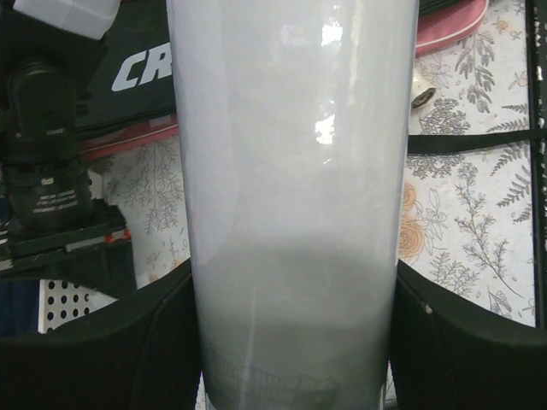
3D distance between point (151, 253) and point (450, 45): 39 centimeters
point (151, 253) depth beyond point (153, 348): 35 centimeters
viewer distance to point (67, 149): 30 centimeters
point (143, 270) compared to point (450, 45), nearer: point (450, 45)
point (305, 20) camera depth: 7 centimeters
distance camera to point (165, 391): 9 centimeters
